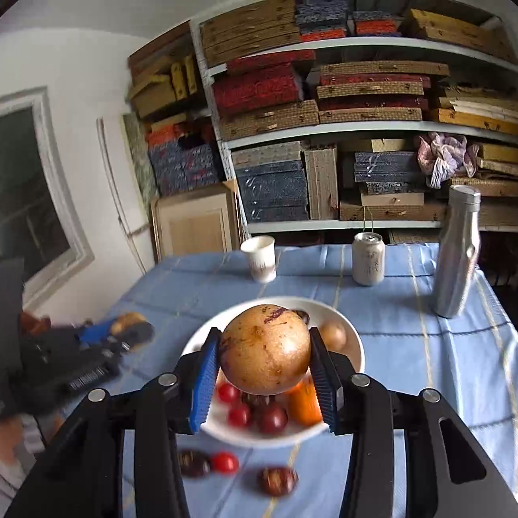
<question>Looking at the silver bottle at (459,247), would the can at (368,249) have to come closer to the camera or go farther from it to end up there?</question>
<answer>closer</answer>
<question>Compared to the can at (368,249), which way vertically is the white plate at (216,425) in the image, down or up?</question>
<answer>down</answer>
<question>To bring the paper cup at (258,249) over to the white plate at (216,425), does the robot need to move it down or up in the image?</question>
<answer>down</answer>
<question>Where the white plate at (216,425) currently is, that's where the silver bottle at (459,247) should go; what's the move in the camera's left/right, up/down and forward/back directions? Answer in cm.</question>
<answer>34.0 centimeters to the left, 21.8 centimeters down, 2.7 centimeters back</answer>
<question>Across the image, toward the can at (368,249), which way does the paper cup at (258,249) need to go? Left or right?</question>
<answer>right</answer>
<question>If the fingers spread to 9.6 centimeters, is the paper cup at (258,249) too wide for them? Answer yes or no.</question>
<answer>no</answer>
